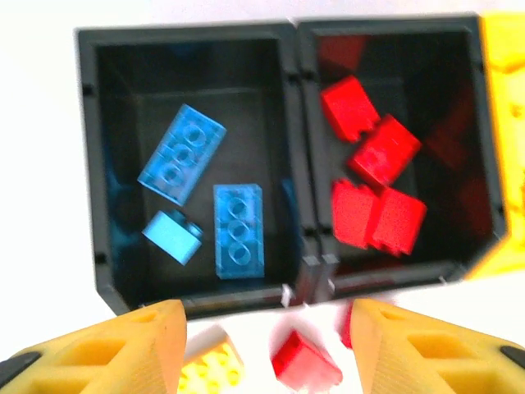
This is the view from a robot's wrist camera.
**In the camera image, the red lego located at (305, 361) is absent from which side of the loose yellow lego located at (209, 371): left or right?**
Left.

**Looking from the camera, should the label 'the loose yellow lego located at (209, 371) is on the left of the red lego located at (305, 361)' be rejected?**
No.

